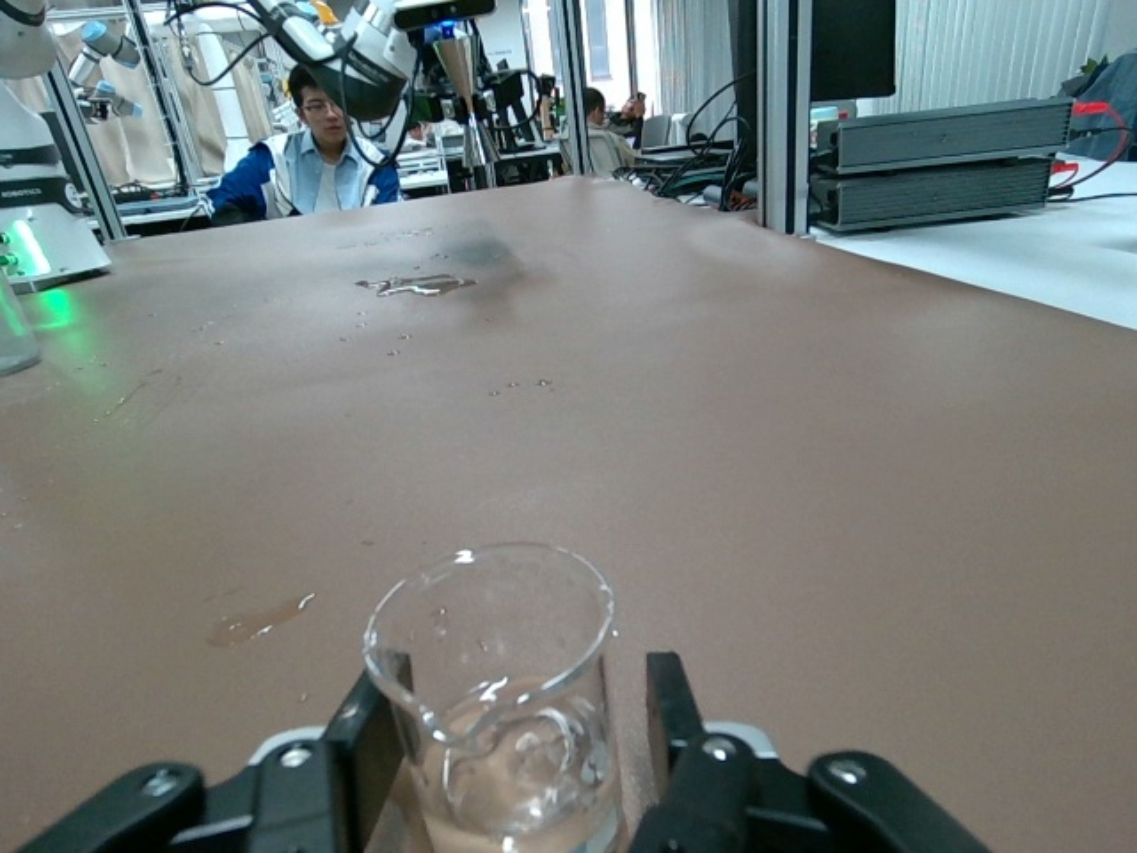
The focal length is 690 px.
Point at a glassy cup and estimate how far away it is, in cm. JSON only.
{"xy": [484, 647], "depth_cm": 16.1}
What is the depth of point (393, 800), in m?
0.163
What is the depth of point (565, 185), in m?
1.638
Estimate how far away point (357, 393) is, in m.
0.446
